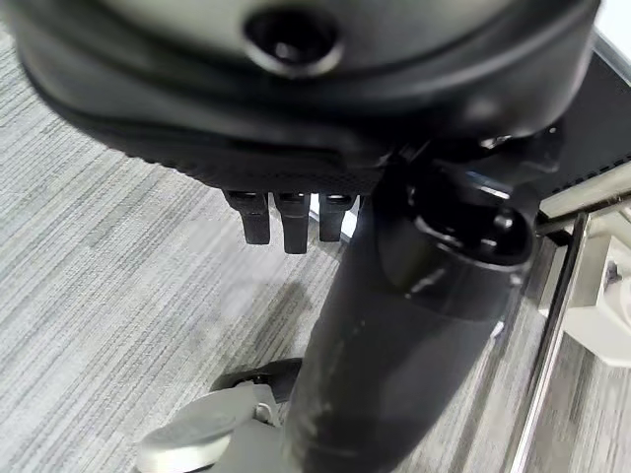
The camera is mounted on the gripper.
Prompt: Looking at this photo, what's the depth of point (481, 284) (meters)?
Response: 0.075

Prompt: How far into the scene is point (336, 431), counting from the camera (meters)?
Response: 0.105

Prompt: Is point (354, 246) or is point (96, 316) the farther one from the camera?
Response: point (96, 316)

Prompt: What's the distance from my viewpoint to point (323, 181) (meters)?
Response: 0.079

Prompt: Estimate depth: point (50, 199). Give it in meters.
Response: 0.572

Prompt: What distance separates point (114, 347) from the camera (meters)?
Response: 0.547

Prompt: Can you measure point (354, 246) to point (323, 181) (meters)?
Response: 0.026

